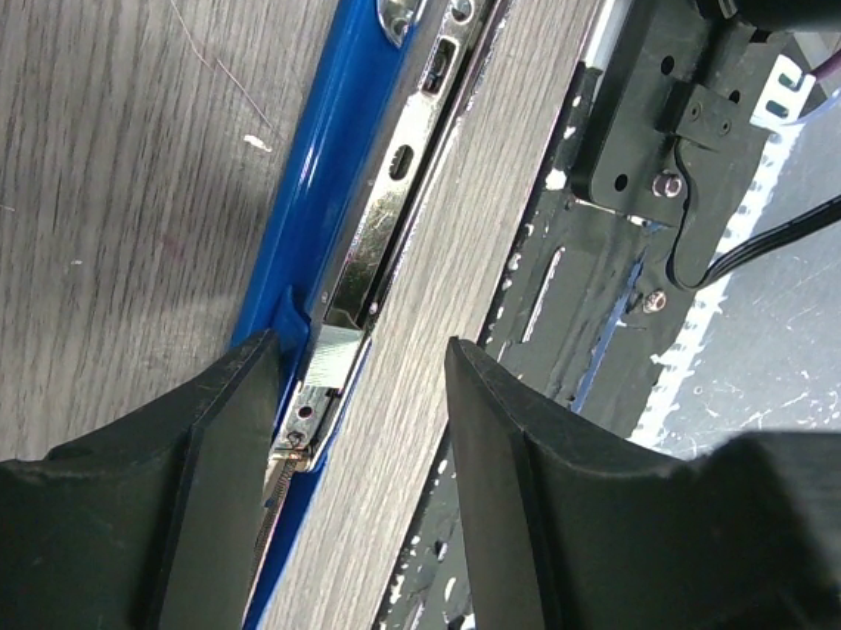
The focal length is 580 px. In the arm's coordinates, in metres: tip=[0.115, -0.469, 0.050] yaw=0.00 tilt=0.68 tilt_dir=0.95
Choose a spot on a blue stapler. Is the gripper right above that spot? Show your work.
Blue stapler: pixel (422, 9)
Going straight down, the gripper lands at: (360, 344)
Gap right in the picture ≈ 0.018 m
Gap up in the picture ≈ 0.080 m
Picture right, in the arm's axes = (cos(yaw), sin(yaw)) = (cos(0.00), sin(0.00)) = (1.000, 0.000)
Picture up, in the arm's axes = (-sin(yaw), cos(yaw)) = (0.000, 1.000)
Move = gap right · picture right + gap up · picture up = 0.018 · (1.000, 0.000) + 0.080 · (0.000, 1.000) = (0.018, 0.080) m
New position = tip + move = (0.115, -0.469) + (0.018, 0.080) = (0.133, -0.389) m
Length of the move = √(0.018² + 0.080²) = 0.082 m
Lined up (within 0.02 m)? 0.082 ≥ 0.02, so no
